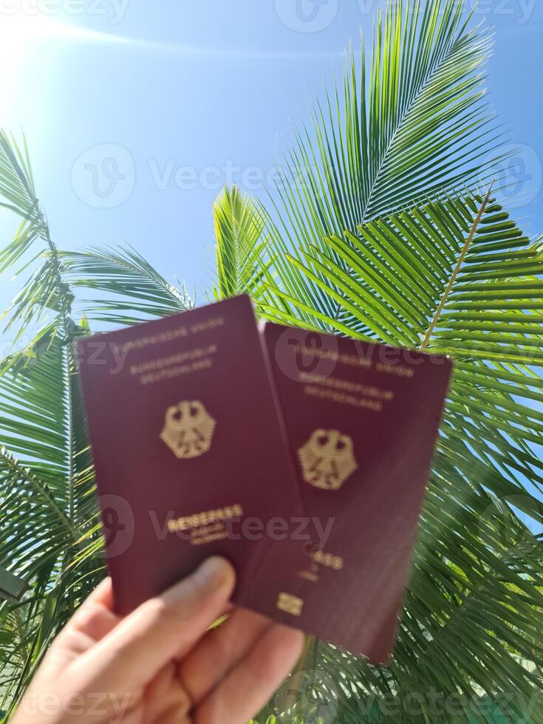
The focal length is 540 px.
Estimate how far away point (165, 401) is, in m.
0.216
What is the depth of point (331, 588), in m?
0.212
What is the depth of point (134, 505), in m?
0.210
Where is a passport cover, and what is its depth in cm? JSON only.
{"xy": [357, 476], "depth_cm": 22.1}
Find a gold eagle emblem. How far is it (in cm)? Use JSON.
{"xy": [327, 459], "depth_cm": 22.2}
